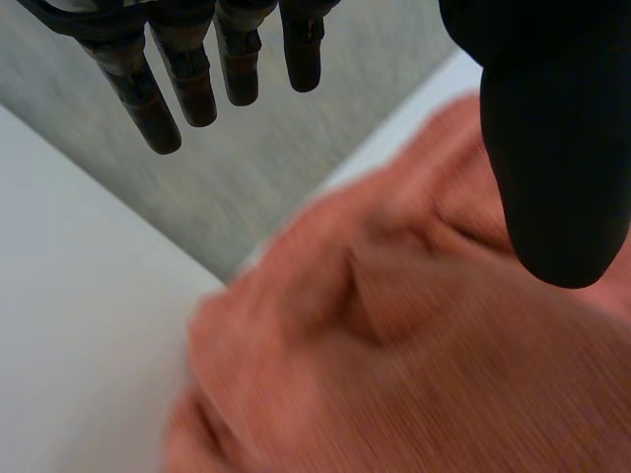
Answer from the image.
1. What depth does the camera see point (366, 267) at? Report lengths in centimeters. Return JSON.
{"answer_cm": 20.2}
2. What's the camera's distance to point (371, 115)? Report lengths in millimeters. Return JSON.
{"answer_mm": 522}
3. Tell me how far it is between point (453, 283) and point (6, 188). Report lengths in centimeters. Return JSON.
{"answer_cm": 43.3}
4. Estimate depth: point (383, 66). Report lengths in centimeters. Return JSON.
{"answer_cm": 50.4}
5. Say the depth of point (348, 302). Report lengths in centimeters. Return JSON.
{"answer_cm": 20.8}
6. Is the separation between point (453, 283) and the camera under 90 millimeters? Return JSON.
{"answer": false}
